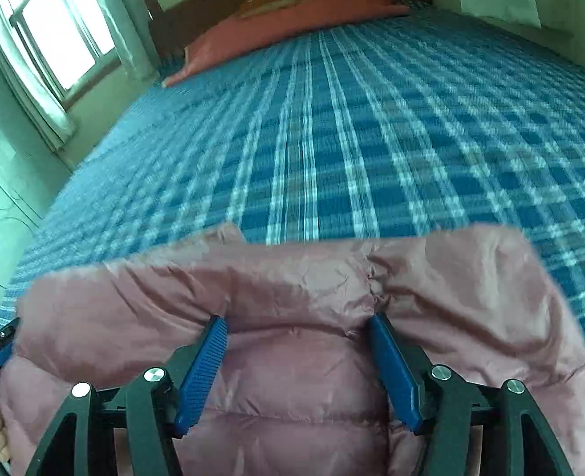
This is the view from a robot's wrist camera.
| the point at 408,242 distance from lens | 13.8 centimeters |
| the point at 121,114 observed depth | 142.8 centimeters |
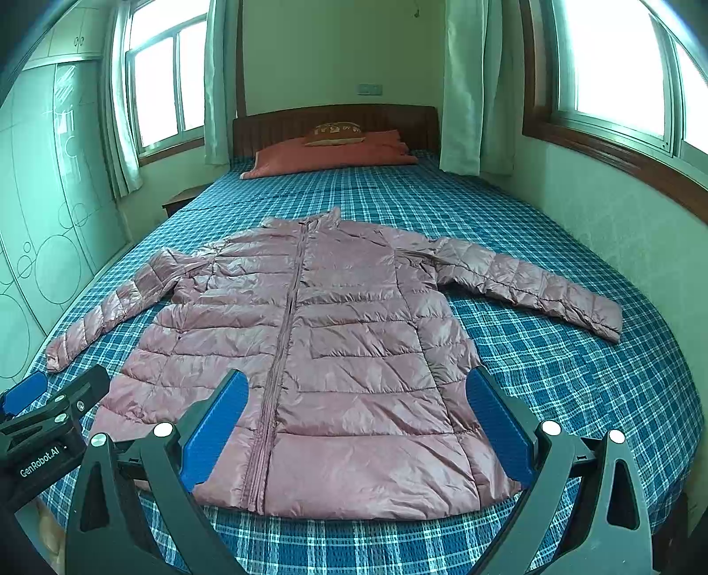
| the point at 304,398 distance from lens | 25.6 centimeters |
| the point at 417,277 observed depth | 43.8 centimeters |
